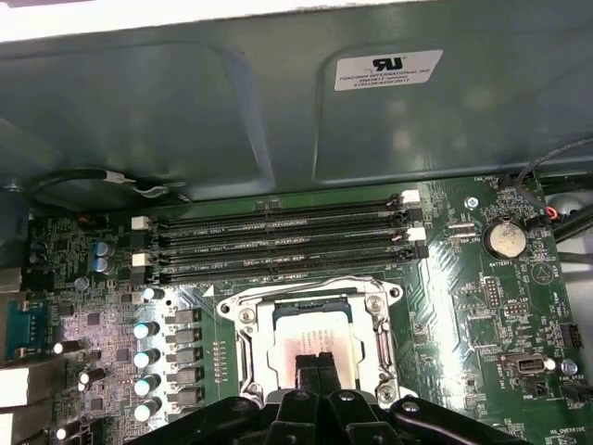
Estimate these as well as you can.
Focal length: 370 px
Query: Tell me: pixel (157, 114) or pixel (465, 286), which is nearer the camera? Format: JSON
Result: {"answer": "pixel (157, 114)"}
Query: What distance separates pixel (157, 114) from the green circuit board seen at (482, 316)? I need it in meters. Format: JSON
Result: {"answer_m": 0.190}
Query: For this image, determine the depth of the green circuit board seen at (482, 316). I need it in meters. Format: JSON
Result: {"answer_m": 0.201}
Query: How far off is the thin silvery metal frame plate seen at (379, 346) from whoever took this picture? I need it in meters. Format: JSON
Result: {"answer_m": 0.194}
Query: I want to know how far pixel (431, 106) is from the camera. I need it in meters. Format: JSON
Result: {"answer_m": 0.133}
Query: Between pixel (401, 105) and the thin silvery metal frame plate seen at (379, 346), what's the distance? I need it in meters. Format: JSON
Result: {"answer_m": 0.124}
